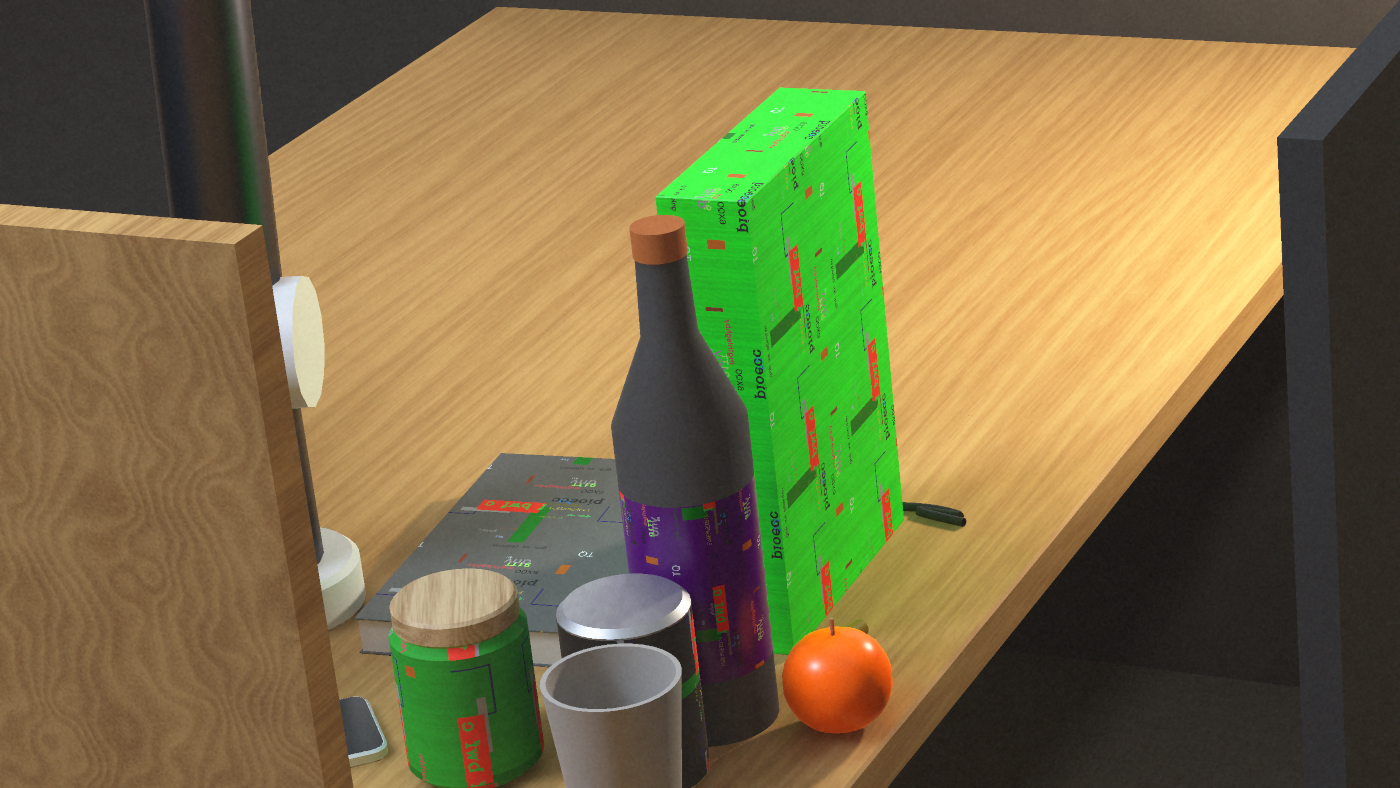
Input: Estimate the distance that separates the bottle near (x=694, y=488) and the box near (x=800, y=337).
a) 0.04m b) 0.16m c) 0.32m d) 0.08m
Output: b)
Input: how far is it the surface at (x=841, y=348) to the jar near (x=465, y=679)
a) 0.33m b) 0.73m
Output: a)
Input: please estimate depth for the box near (x=800, y=337)
a) 0.53m b) 0.26m c) 1.05m d) 2.09m
Output: d)
Input: In this image, which is closer: the jar near (x=465, y=679) or the surface at (x=1189, y=398)?
a) the jar near (x=465, y=679) b) the surface at (x=1189, y=398)
Output: a)
Input: Estimate the camera's range to the bottle near (x=694, y=488).
a) 1.97m b) 3.52m c) 1.10m d) 0.61m
Output: a)
Input: quick q: the surface at (x=841, y=348) under 3m from the cam?
a) No b) Yes
Output: b)
